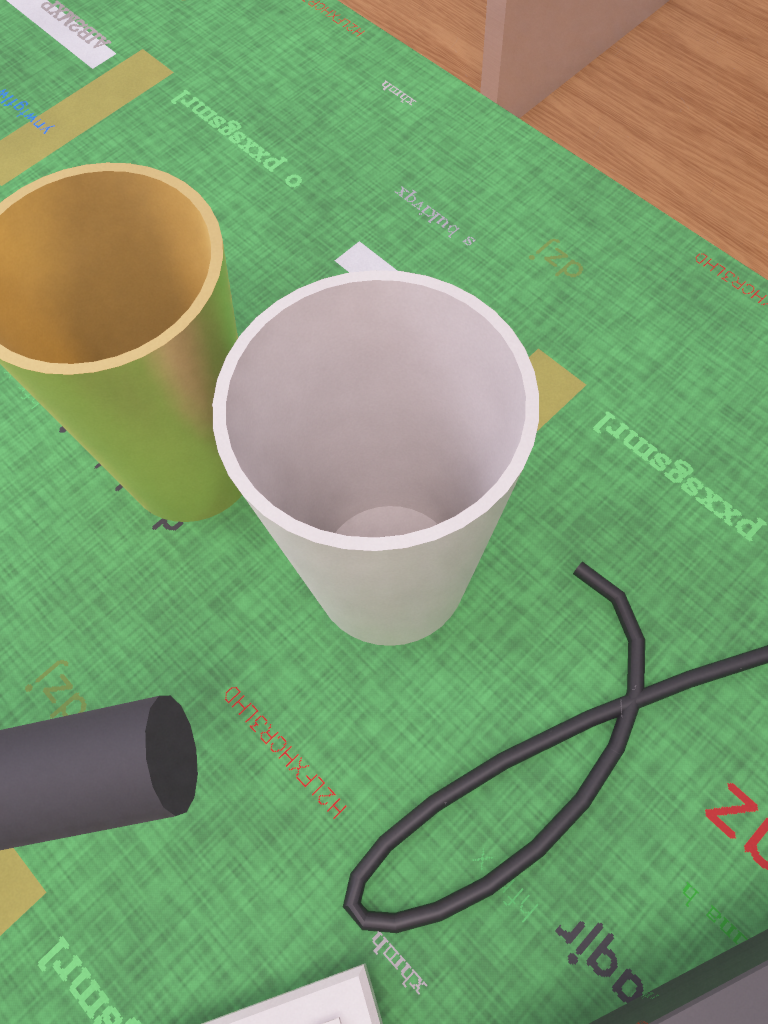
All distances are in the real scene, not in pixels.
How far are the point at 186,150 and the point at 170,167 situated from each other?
0.038 ft

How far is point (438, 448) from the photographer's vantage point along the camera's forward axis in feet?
0.860

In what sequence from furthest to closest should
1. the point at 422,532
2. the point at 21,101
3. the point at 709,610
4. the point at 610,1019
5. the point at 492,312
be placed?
the point at 21,101 > the point at 709,610 > the point at 610,1019 > the point at 492,312 > the point at 422,532

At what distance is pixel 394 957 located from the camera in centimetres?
24.7

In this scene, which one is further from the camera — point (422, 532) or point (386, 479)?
point (386, 479)

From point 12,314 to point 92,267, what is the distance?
30 millimetres

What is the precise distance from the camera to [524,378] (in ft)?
0.647

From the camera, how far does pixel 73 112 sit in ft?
1.295

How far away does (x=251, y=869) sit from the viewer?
0.258 meters

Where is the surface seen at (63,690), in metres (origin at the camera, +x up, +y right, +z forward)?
(-0.058, -0.104, 0.283)

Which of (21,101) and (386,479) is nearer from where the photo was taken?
(386,479)

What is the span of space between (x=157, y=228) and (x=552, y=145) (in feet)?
0.668

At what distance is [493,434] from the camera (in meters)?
0.227

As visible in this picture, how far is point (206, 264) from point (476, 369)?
0.084 m

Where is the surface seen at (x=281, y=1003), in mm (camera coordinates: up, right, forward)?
(-131, -27, 231)

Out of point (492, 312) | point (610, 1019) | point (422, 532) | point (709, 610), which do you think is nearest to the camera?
point (422, 532)

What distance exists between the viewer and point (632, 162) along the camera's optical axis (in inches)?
60.26

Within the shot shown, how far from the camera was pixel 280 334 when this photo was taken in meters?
0.213

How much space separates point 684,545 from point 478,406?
0.357 ft

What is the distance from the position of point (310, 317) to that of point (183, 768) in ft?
0.366

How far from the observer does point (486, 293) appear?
343 millimetres

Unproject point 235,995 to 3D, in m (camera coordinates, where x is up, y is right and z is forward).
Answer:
(-0.136, -0.042, 0.244)

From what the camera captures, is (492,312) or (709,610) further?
(709,610)
